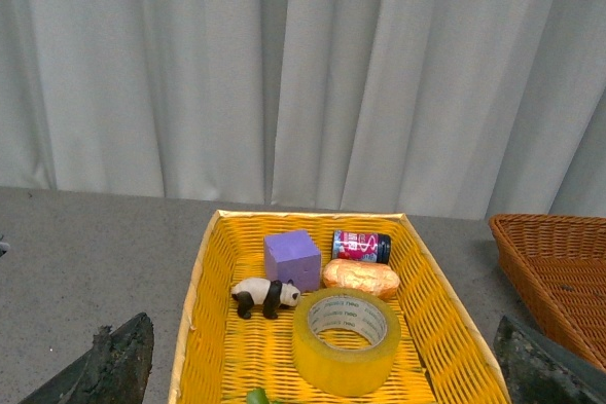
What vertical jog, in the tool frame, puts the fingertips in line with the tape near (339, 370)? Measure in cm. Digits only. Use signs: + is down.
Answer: 22
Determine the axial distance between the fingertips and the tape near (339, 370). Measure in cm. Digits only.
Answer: 20
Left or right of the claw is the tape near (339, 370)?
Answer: right
